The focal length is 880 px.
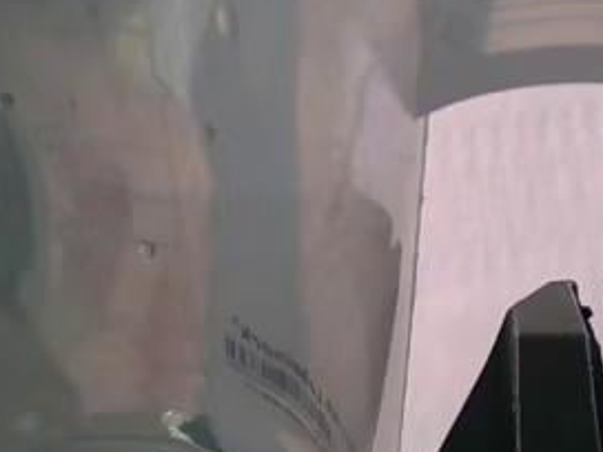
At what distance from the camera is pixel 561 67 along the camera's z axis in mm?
73

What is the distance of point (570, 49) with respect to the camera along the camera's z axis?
72mm

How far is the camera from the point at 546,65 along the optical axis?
2.88 inches

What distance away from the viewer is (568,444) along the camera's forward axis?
66 mm
